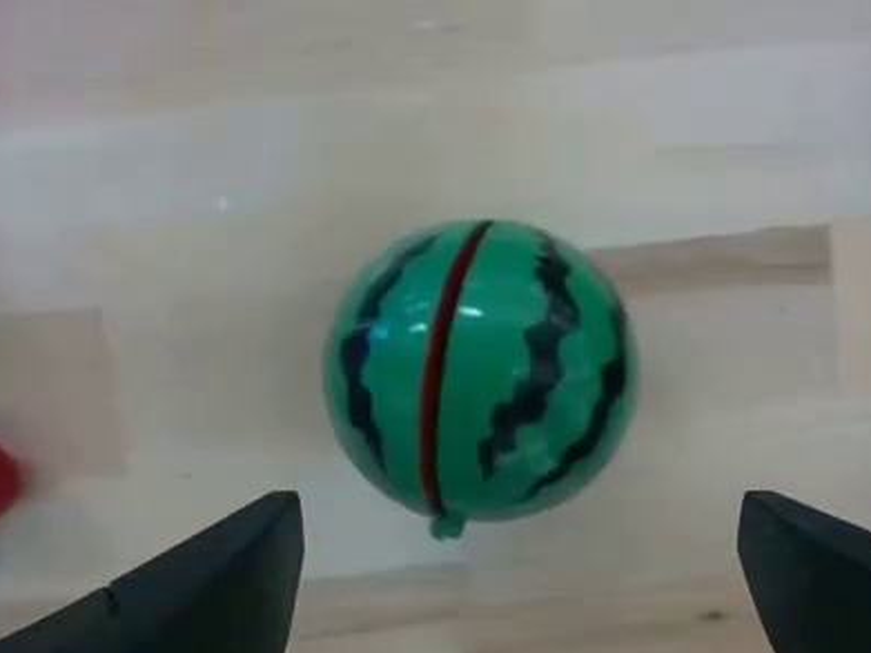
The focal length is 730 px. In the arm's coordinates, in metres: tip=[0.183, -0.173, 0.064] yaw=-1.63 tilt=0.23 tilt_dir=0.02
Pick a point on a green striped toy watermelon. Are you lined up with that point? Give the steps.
Green striped toy watermelon: at (480, 355)
Spot straight below the gripper: (535, 484)
Error right in the image ≈ -0.009 m
Error up in the image ≈ 0.023 m
Image right, in the arm's axes = (cos(yaw), sin(yaw)) = (cos(-1.63), sin(-1.63)) = (-0.059, -0.998)
Image up, in the arm's axes = (-sin(yaw), cos(yaw)) = (0.998, -0.059)
Move = error right · image right + error up · image up = -0.009 · (-0.059, -0.998) + 0.023 · (0.998, -0.059) = (0.023, 0.008) m
Target = tip + move = (0.183, -0.173) + (0.023, 0.008) = (0.206, -0.165) m
Distance to move = √(0.023² + 0.008²) = 0.024 m
Lined up (within 0.02 m)? 0.024 ≥ 0.02, so no
